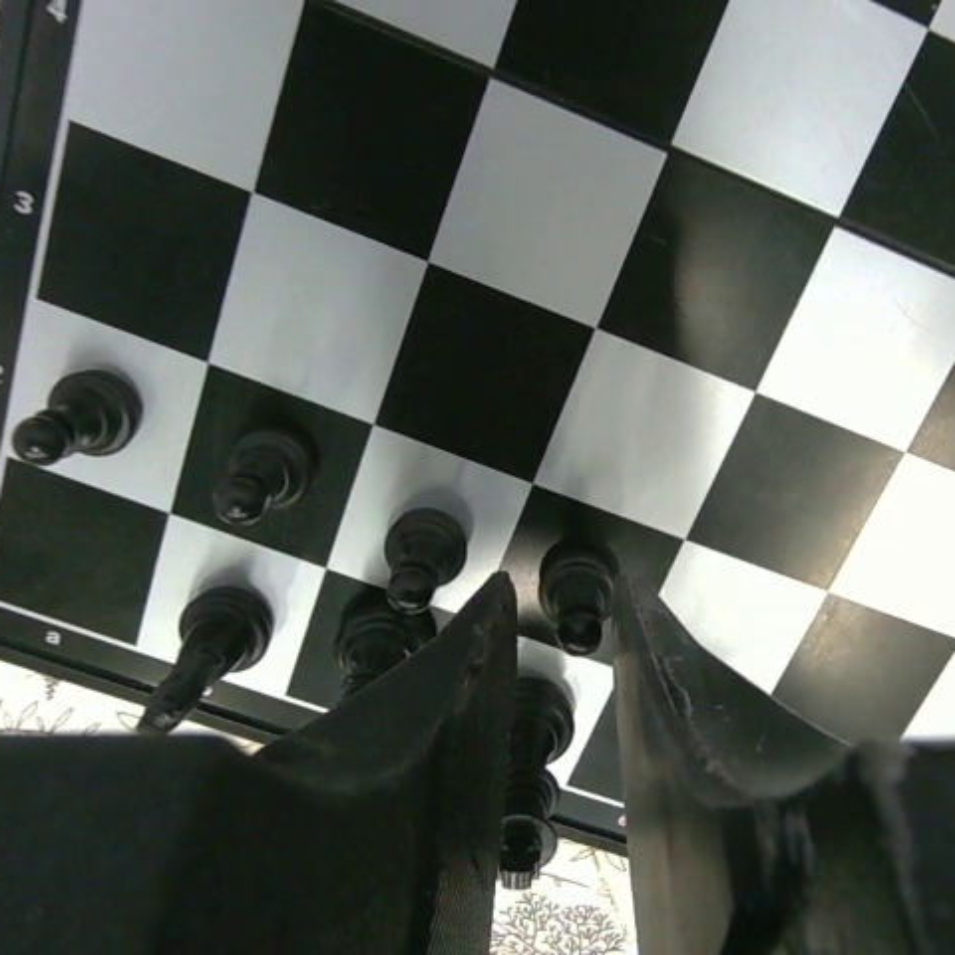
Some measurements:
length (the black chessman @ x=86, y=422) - 2.2 cm
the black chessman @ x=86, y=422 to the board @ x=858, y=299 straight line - 13.6 cm
